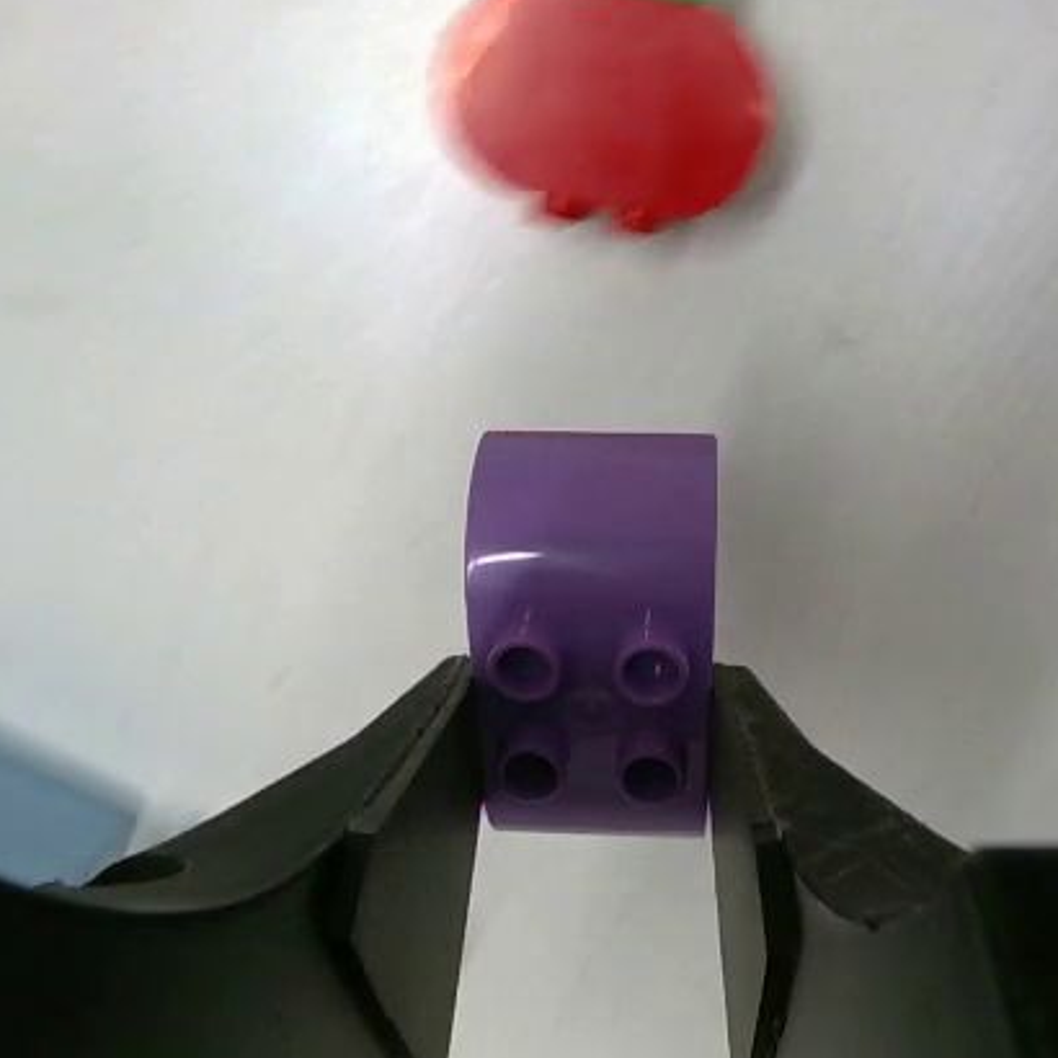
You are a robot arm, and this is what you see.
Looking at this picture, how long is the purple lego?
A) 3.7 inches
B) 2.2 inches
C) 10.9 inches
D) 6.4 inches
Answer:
B)
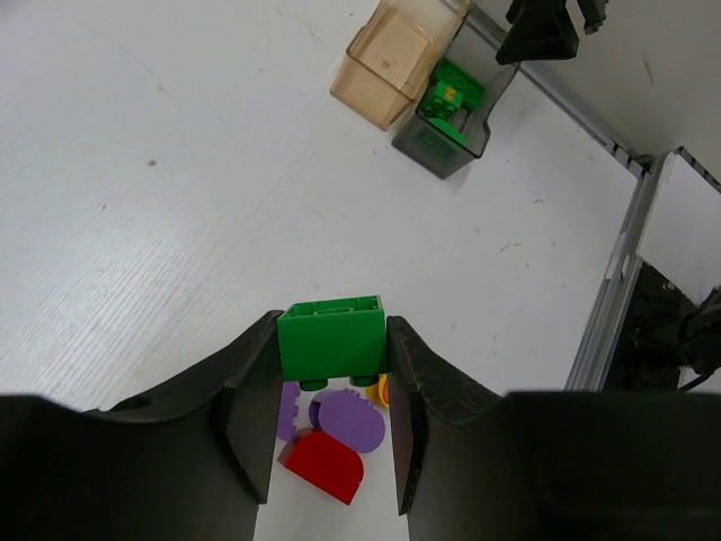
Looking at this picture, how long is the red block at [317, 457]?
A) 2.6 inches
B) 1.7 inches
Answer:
A)
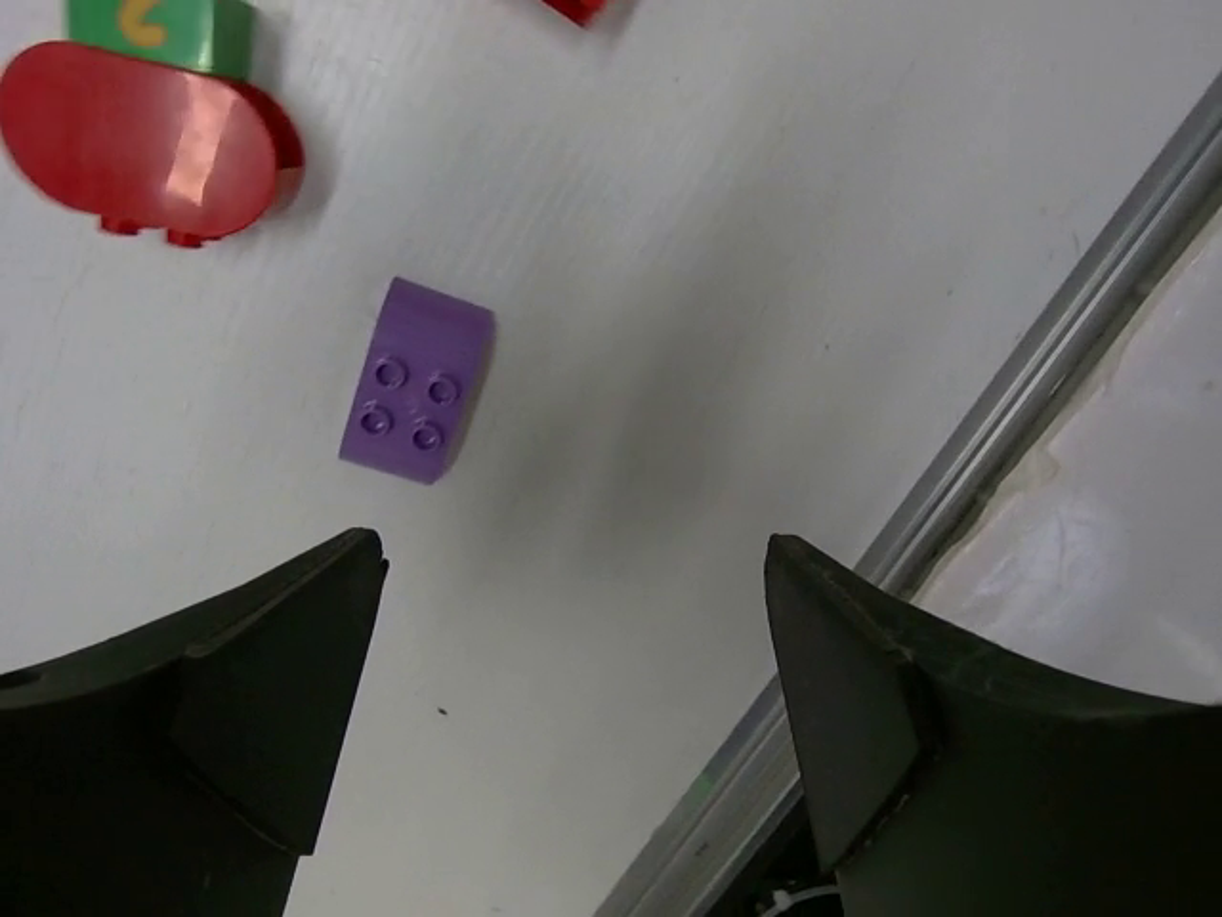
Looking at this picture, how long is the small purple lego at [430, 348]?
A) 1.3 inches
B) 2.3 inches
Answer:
B)
